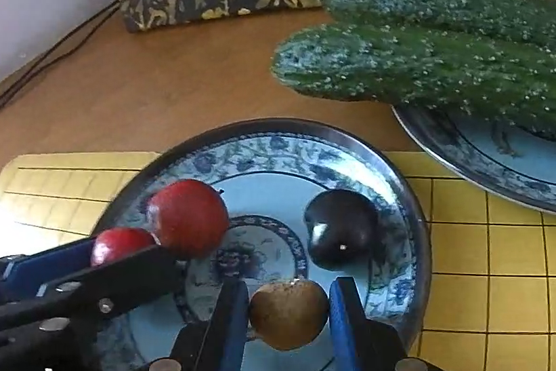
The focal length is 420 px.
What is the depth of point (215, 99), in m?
0.255
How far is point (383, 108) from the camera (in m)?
0.209
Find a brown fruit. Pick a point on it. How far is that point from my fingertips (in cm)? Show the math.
Where the fingertips would meet: at (294, 297), depth ≈ 12.9 cm
Brown fruit: at (288, 313), depth ≈ 11.7 cm
Ahead = object depth - fingertip depth = 11.7 - 12.9 = -1.2 cm
Right of the fingertips ≈ -0.2 cm
Down from the fingertips ≈ 0.2 cm
Distance = √(ahead² + right² + down²) = √((-1.2)² + (-0.2)² + 0.2²) = 1.2 cm
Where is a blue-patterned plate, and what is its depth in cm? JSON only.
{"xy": [269, 166], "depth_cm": 19.2}
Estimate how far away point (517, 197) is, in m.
0.130
